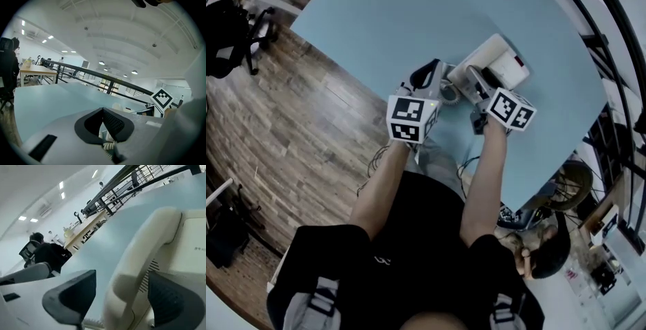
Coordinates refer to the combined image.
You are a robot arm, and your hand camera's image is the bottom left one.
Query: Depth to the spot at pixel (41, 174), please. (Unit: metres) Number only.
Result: 2.21
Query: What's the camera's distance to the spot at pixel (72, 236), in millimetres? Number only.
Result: 1570
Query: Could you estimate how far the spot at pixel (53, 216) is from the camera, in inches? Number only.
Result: 238
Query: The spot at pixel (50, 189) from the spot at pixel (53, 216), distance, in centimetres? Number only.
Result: 387
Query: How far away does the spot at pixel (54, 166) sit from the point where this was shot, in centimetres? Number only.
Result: 229
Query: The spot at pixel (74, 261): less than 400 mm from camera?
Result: No.
